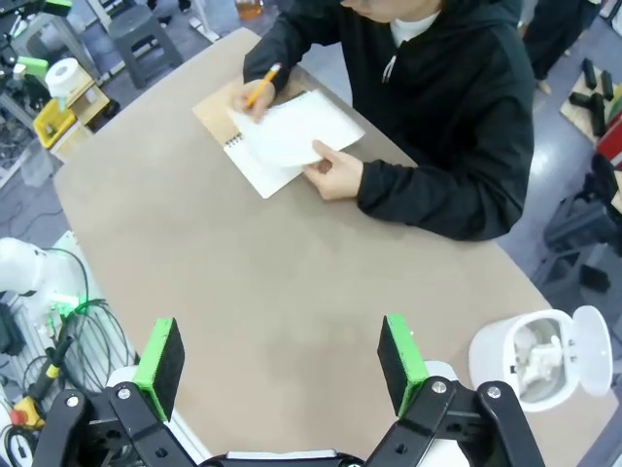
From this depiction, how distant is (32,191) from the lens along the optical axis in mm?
1744

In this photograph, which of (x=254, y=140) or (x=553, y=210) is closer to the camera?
(x=254, y=140)

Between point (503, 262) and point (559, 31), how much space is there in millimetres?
1433

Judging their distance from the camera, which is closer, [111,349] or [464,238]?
[464,238]

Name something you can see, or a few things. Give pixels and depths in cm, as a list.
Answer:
- table [273, 253]: 58.0 cm

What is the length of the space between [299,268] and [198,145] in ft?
1.048

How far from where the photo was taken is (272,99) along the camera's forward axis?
24.84 inches

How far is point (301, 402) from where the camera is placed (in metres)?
0.507

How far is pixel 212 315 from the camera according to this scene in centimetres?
55.6

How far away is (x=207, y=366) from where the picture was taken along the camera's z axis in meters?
0.533

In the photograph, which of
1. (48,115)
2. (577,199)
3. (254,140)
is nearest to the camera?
(254,140)

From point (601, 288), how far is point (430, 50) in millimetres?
1084

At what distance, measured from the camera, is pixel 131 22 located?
5.054ft

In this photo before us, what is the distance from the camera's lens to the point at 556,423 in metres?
0.453

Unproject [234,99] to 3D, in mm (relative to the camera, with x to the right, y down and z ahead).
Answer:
(-137, -254, 588)

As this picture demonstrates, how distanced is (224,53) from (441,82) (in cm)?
50.4

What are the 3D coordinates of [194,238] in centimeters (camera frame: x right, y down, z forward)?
(-20.5, -0.5, 59.9)

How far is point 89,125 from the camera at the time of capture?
1.731m
